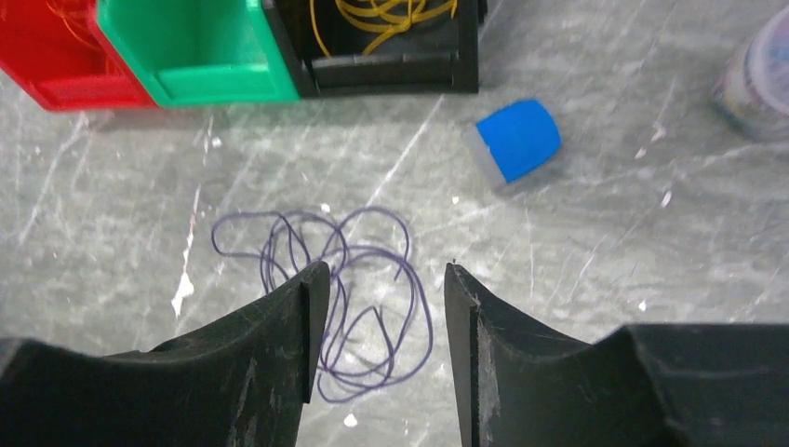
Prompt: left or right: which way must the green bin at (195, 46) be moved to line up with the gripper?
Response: right

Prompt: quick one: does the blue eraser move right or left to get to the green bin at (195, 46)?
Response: left

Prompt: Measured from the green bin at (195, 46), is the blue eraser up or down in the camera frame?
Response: down

